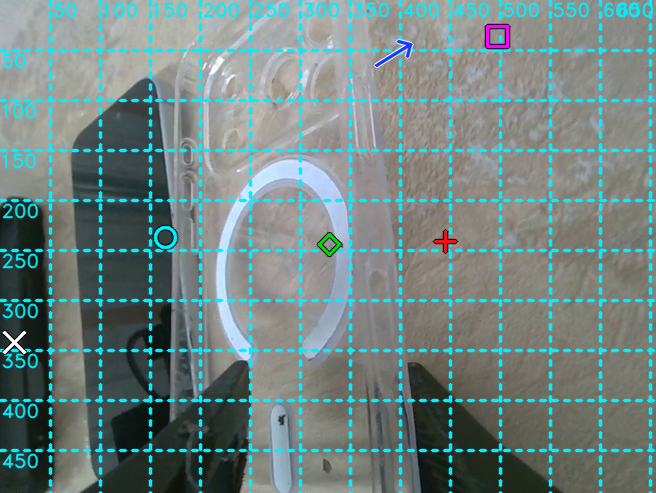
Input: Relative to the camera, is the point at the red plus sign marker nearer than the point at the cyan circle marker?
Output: yep
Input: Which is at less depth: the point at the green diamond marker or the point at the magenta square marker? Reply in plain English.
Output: That's the point at the magenta square marker.
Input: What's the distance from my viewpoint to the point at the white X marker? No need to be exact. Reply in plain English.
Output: 22 cm, roughly.
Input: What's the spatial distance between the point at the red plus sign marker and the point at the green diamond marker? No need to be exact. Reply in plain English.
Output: About 3 cm apart.
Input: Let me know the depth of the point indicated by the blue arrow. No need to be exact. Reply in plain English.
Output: I'd estimate 11 cm.
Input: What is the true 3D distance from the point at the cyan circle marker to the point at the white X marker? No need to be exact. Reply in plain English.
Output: That's roughly 14 cm.
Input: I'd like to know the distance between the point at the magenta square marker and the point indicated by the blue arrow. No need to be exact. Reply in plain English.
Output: I'd say 2 cm.
